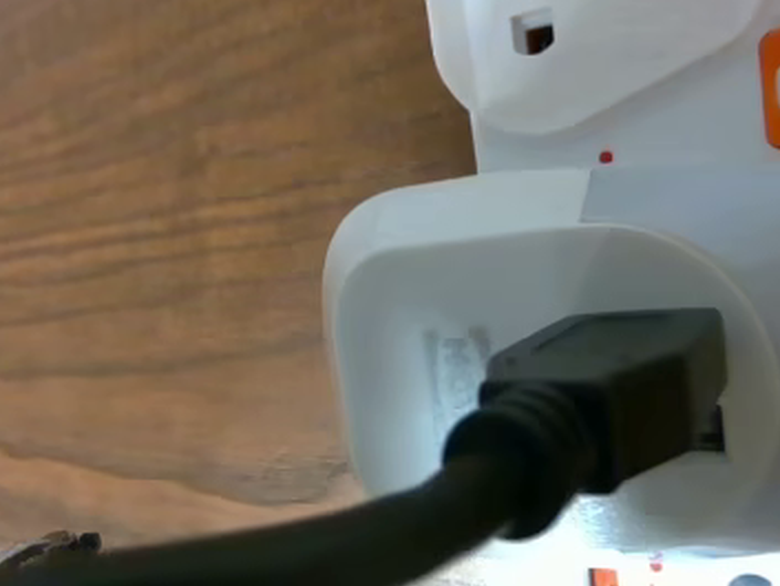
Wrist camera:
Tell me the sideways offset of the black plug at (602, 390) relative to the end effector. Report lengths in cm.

right by 1.2 cm

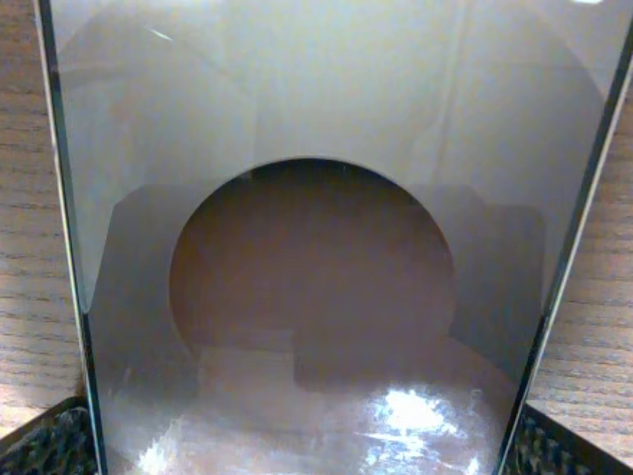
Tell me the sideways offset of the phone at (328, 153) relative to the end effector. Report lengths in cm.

right by 0.4 cm

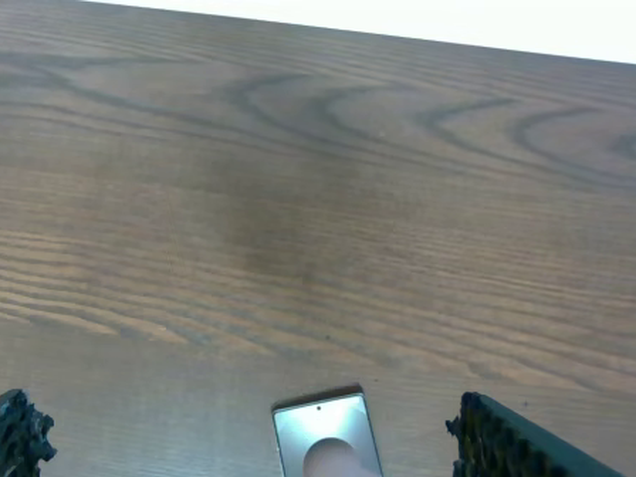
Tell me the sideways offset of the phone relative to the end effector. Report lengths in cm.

right by 5.1 cm

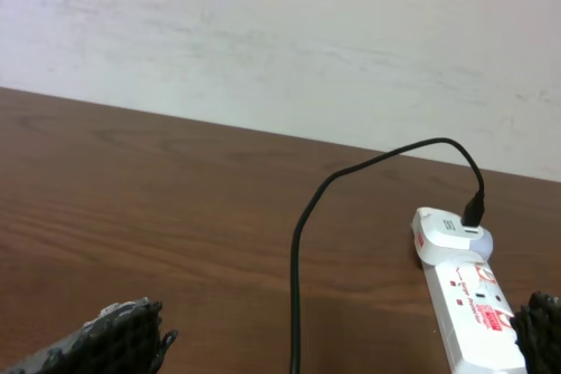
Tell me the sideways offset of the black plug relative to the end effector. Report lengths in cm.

right by 13.2 cm

